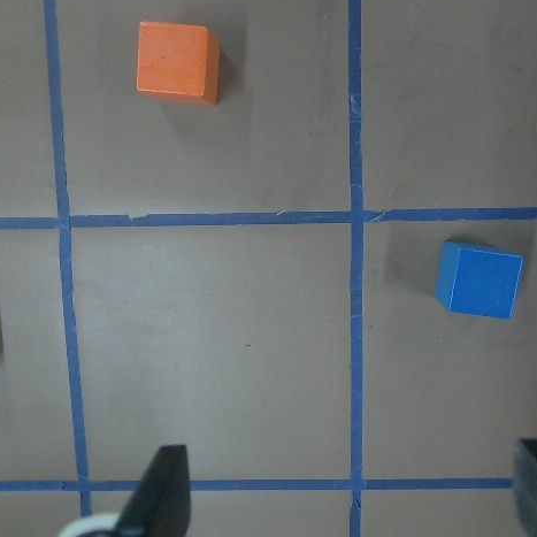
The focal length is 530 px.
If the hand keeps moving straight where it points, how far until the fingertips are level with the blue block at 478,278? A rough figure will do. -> 24 centimetres forward.
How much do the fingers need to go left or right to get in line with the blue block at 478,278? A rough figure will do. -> Just about 11 centimetres to the right.
